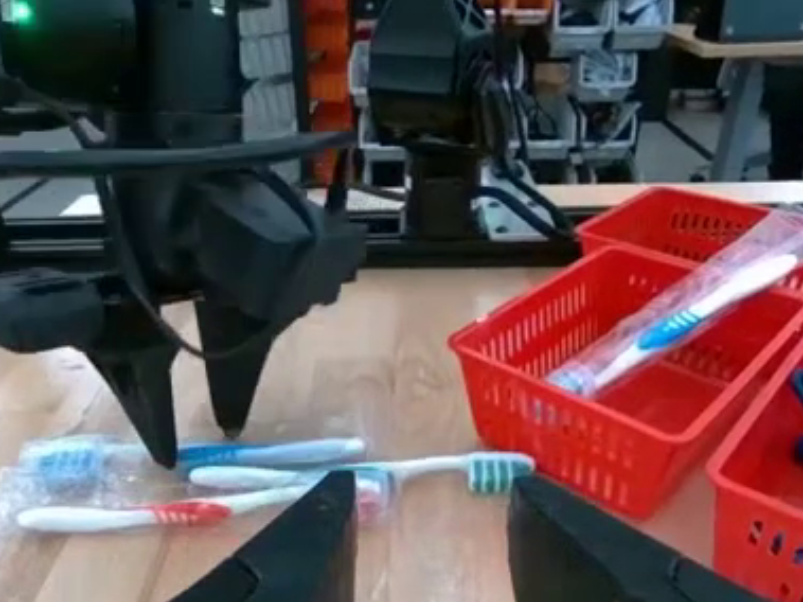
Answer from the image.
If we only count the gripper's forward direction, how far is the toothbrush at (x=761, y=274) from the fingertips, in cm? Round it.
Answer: 24 cm.
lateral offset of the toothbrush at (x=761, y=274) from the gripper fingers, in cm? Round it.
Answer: 19 cm to the right.
